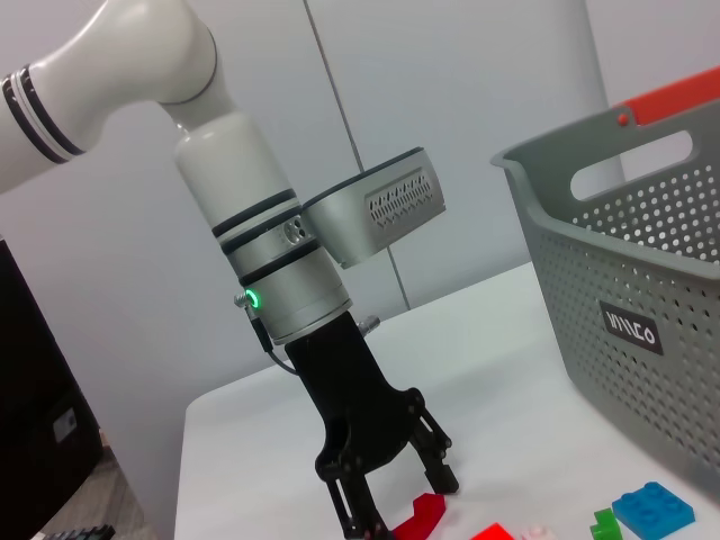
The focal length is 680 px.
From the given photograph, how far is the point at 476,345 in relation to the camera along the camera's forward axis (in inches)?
26.62

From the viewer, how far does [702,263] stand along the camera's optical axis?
308 mm

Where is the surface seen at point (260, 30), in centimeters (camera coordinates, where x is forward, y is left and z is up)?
(74.7, 11.6, 26.3)

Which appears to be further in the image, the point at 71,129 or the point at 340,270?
the point at 340,270

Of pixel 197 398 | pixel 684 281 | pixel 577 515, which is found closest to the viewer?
pixel 684 281

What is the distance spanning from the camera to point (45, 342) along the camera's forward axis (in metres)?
0.91

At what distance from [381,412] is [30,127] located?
0.28 metres

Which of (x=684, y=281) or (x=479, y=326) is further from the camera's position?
(x=479, y=326)

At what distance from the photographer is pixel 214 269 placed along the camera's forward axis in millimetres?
797

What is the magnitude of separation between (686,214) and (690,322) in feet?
0.94

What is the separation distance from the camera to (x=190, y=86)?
0.42m

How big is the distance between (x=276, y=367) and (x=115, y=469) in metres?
1.81

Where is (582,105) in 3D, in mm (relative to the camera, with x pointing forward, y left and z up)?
(851, -267, 207)

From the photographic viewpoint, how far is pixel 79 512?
7.055 feet

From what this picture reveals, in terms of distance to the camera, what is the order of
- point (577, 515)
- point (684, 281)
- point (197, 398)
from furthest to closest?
point (197, 398)
point (577, 515)
point (684, 281)

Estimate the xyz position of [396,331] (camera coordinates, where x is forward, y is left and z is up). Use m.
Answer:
(0.784, -0.034, -0.069)

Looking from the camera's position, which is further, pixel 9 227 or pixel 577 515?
pixel 9 227

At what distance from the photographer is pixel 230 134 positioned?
423 mm

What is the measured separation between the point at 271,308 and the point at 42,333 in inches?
24.01

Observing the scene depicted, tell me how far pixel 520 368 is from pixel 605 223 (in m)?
0.14

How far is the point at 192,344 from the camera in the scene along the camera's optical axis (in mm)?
811

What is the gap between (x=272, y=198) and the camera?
42.7 cm
